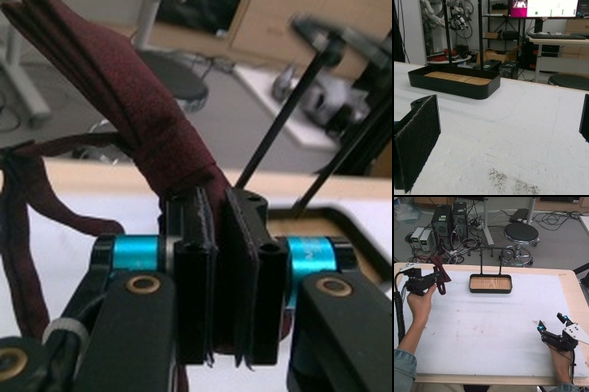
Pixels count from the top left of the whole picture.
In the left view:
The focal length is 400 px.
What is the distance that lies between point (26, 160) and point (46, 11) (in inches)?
1.52

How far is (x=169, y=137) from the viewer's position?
108 mm

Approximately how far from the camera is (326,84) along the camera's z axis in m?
2.366

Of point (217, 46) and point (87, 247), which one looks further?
point (217, 46)

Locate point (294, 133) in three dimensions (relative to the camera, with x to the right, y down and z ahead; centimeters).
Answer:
(54.5, -34.3, 226.8)

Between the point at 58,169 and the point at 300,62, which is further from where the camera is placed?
the point at 300,62

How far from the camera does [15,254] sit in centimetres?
12.5

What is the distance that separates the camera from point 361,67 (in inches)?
133.17

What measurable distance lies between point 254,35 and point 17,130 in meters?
1.936

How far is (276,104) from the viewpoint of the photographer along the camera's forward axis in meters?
2.490

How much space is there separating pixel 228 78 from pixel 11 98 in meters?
1.518

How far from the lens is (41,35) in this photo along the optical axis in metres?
0.105

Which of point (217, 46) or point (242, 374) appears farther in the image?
point (217, 46)

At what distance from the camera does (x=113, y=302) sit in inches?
2.55

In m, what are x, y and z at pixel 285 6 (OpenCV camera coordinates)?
(0.597, -1.270, 2.740)

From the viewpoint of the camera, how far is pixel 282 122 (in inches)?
11.76

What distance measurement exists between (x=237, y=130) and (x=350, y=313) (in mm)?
2135

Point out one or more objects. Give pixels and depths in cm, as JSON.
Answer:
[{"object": "folded strap", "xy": [124, 84], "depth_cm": 10.5}]
